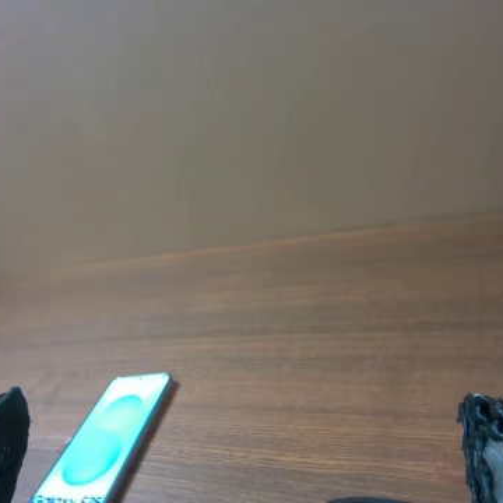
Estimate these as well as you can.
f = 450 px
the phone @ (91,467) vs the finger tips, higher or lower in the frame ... Lower.
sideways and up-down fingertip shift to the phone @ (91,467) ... 12.1 centimetres left / 22.6 centimetres down.
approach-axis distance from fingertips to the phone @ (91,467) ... 17.4 centimetres.
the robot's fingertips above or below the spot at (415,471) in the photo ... Above.
